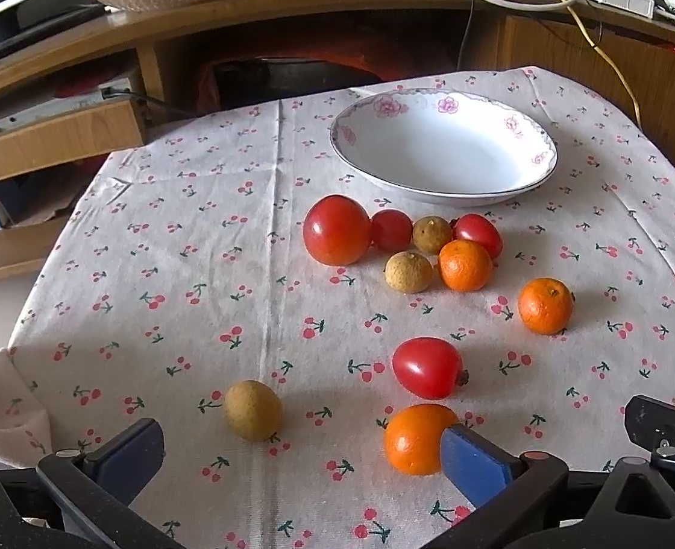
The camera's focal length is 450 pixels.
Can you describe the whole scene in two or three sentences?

A table is covered with a pale cloth printed with small red cherries, and red, orange and brownish round fruits are scattered across it. A white dish with a floral pattern sits empty toward the back. Dark gripper fingers with blue pads reach in from the bottom, and wooden furniture with cables stands behind the table.

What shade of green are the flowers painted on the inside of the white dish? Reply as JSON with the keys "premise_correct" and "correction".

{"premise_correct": false, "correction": "The flowers painted on the dish are pink, not green."}

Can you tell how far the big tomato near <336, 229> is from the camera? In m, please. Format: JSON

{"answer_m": 0.269}

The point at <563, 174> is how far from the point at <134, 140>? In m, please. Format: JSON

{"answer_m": 0.429}

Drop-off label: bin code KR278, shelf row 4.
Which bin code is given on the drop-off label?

The bin code on the label is KR278.

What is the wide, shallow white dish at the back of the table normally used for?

Holding or serving food

